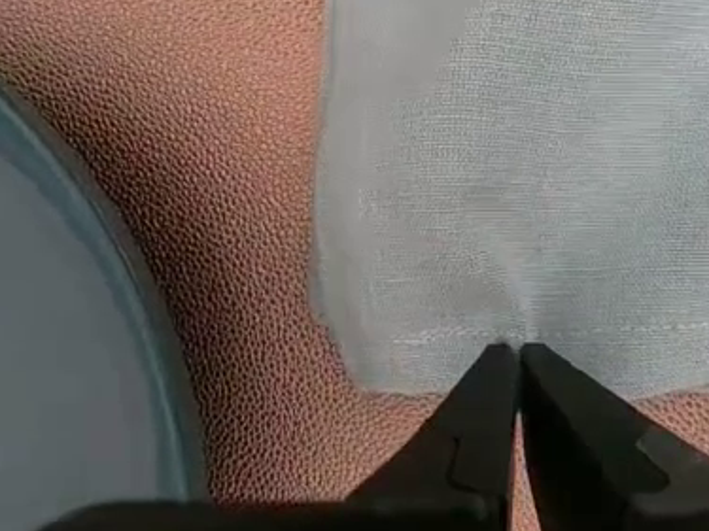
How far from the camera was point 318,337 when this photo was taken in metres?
0.133

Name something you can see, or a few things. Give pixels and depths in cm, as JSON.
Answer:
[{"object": "light blue cloth napkin", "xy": [675, 142], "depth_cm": 10.9}]

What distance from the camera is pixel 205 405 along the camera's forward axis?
0.142 m

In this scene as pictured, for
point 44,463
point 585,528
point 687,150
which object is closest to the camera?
point 585,528

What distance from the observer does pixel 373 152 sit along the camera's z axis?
12.5 cm

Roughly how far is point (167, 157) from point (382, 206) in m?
0.048

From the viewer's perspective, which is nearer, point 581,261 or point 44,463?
point 581,261

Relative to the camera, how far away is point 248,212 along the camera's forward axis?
5.30 inches

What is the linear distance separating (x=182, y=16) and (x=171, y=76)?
1.3cm

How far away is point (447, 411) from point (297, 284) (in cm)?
6.3

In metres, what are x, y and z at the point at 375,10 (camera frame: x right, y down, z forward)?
(0.004, -0.051, 0.123)

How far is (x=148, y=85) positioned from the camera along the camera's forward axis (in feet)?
0.452

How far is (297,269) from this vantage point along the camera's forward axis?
13.3 centimetres

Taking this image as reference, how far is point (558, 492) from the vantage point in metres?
0.076

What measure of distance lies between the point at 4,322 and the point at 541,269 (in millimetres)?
120

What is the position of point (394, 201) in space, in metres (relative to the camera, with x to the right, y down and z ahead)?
(0.008, -0.013, 0.124)

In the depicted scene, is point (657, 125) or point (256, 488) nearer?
point (657, 125)

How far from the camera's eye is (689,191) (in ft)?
0.357
